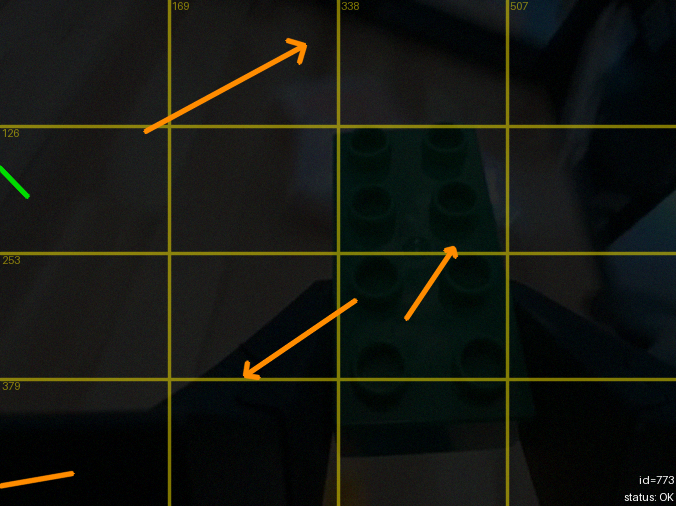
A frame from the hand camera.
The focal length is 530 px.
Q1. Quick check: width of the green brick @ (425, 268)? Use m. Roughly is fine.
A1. 0.03 metres

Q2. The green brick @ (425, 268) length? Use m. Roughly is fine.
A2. 0.06 metres

